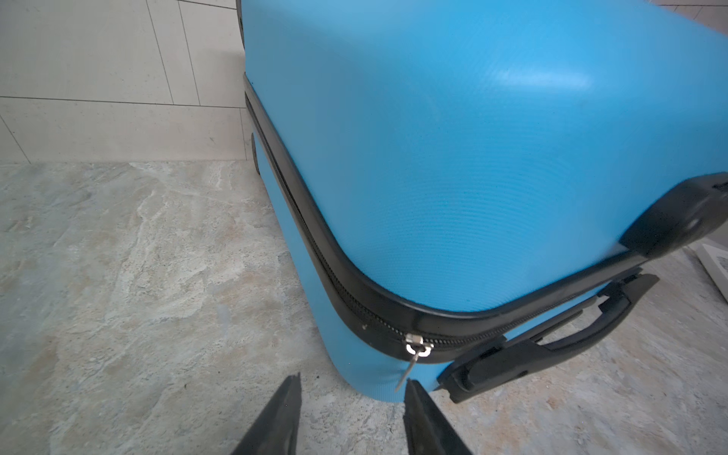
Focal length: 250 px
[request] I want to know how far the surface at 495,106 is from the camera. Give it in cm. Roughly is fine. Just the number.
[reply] 6
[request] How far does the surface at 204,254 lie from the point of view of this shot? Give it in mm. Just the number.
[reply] 268
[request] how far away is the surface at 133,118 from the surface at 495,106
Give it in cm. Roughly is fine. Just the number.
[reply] 52
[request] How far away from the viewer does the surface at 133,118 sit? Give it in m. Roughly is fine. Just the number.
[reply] 0.39
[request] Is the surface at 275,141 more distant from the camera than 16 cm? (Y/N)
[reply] Y.
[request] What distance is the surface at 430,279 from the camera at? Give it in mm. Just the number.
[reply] 93
